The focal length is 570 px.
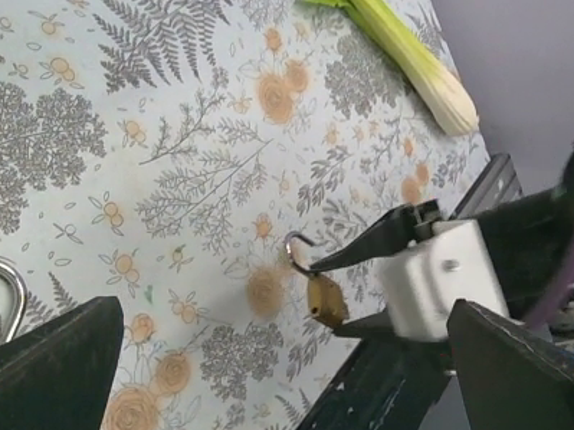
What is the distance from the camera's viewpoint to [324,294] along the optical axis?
15.74 inches

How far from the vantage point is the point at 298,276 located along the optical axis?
0.488 metres

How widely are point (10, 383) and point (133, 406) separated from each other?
0.288m

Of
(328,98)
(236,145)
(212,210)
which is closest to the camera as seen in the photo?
(212,210)

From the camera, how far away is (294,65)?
52.9cm

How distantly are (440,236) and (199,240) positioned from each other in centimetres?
21.6

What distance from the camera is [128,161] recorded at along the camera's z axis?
0.386 meters

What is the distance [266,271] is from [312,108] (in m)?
0.171

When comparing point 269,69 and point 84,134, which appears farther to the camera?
point 269,69

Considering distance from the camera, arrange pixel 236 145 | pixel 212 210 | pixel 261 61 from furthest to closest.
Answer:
pixel 261 61
pixel 236 145
pixel 212 210

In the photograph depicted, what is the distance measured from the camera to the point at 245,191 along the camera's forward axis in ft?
1.507

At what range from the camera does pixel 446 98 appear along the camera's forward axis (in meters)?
0.665

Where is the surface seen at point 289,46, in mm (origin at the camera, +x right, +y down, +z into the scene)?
(3, -155, 530)

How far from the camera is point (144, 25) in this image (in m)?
0.414

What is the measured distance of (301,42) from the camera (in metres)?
0.544

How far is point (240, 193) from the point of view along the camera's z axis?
45.5 centimetres

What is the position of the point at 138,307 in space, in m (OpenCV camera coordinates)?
(-0.098, 0.061, 0.372)

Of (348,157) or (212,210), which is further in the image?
(348,157)

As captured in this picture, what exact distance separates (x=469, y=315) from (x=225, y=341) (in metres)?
0.307

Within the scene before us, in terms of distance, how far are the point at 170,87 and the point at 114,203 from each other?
0.104 meters

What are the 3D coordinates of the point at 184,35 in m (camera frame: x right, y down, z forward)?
(-0.078, -0.138, 0.440)

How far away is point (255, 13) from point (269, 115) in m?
0.092

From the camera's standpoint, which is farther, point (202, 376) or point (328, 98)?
point (328, 98)
